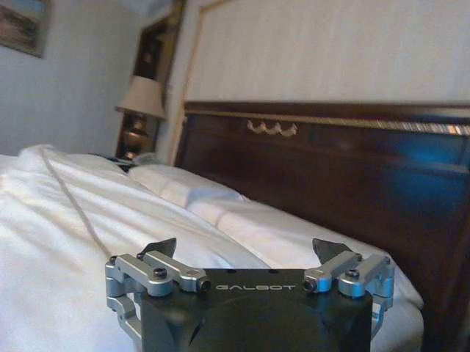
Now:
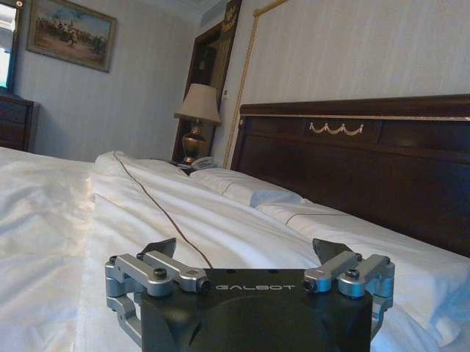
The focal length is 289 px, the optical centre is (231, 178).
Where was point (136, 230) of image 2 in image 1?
[42, 231]
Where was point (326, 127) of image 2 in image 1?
[264, 128]
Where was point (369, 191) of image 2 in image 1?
[301, 190]
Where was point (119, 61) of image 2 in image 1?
[54, 47]
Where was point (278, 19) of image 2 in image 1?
[223, 17]
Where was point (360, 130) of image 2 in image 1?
[294, 132]
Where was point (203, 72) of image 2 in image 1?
[148, 65]
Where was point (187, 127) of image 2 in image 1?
[129, 122]
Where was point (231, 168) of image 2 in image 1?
[175, 164]
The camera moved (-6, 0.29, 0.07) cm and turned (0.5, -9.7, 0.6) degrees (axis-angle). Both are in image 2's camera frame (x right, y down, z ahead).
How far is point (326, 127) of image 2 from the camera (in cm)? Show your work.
Match in image 1: (264, 128)
Lens distortion: small
With the camera's turn undone = (264, 128) rotated by (-0.5, 9.7, -0.6) degrees = (314, 128)
Disparity in x = 314 − 326 = -12 px
Pixels from centre = 314 − 231 = 83 px
Depth = (focal length × move right − pixels from centre × move ahead) ÷ disparity = (289 × (-6) − 83 × 0.07) ÷ (-12) = (-1734 − 5.81) ÷ (-12) = -1739.81 ÷ (-12) = 145.0 cm
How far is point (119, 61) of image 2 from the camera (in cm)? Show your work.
Match in image 1: (54, 47)
Lens distortion: small
With the camera's turn undone = (54, 47) rotated by (-0.5, 9.7, -0.6) degrees = (115, 62)
Disparity in x = 115 − 119 = -4 px, too small to triangulate
Depth ≈ 329.1 cm
